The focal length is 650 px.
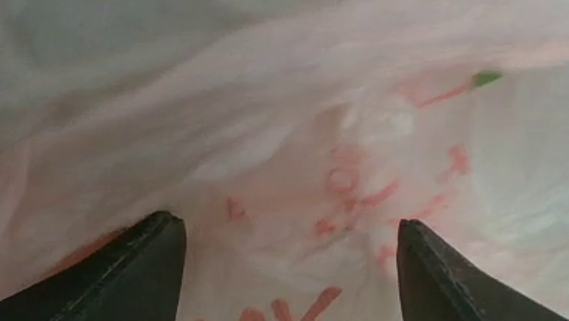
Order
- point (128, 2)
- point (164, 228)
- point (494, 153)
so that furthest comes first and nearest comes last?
point (494, 153) → point (128, 2) → point (164, 228)

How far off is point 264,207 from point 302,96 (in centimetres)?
3.3

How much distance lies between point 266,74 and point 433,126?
6.4 cm

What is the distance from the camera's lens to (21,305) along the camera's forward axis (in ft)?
0.30

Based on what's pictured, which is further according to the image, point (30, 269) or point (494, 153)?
point (494, 153)

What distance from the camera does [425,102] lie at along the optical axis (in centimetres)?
21.0

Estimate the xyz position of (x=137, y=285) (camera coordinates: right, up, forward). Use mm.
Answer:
(-25, -21, 113)

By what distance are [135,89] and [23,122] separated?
0.03 metres

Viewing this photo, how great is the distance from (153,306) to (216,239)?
0.180 ft

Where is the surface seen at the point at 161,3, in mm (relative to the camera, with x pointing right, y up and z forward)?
(-31, 40, 166)

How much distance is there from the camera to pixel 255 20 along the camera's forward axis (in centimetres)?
17.8

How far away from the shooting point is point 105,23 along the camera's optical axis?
16.1cm

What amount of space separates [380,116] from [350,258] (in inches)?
1.74

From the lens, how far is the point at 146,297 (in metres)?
0.12

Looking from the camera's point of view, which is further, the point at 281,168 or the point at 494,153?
the point at 494,153

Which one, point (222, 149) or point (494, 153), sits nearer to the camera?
point (222, 149)

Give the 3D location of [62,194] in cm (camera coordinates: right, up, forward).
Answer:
(-5.5, -0.8, 16.2)

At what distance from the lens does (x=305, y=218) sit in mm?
186

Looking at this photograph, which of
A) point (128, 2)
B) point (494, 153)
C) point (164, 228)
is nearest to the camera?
point (164, 228)

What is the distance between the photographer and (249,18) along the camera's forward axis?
0.581 ft

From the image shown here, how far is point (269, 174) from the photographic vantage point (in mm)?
182

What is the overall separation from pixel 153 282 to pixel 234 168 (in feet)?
0.19

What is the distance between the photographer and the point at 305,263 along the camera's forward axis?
0.609 ft
